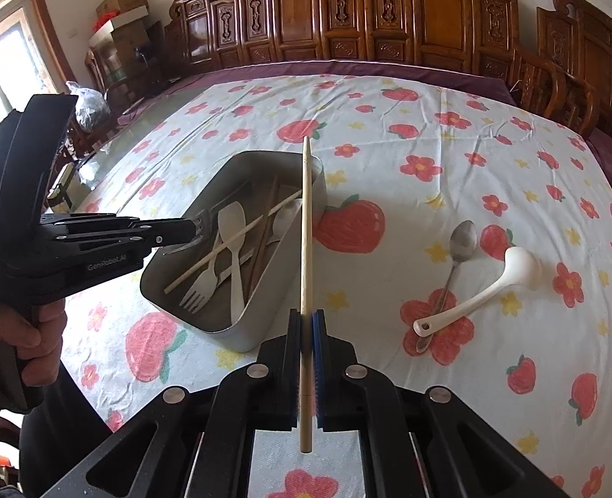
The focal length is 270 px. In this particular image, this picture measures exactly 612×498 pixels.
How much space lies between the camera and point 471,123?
1.252 feet

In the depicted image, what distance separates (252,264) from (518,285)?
0.903ft

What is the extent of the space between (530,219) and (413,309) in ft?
0.682

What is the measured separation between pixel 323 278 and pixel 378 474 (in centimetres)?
21.1

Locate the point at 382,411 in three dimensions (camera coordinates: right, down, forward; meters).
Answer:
(0.021, 0.044, 0.061)

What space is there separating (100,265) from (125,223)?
79 mm

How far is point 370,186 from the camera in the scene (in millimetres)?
315

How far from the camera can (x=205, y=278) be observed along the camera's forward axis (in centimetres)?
26.0

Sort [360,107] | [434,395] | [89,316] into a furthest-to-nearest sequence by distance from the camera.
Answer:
1. [360,107]
2. [89,316]
3. [434,395]

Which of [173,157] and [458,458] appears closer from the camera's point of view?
[458,458]

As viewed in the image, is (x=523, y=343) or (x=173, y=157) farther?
(x=173, y=157)

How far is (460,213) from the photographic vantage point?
0.883ft

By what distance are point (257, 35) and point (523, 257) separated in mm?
1559

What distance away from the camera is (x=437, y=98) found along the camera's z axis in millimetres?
450

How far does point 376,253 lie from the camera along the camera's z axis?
0.848ft

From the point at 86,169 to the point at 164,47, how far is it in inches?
57.78

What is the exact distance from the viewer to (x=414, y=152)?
345 mm

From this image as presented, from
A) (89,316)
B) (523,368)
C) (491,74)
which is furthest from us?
(491,74)

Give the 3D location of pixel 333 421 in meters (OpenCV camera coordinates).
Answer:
(0.008, 0.050, 0.066)

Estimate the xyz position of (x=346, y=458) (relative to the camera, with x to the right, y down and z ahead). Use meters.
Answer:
(0.030, 0.156, 0.155)

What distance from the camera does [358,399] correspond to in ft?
0.233

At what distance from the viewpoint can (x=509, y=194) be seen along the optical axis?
27.4cm

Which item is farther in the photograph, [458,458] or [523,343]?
[523,343]
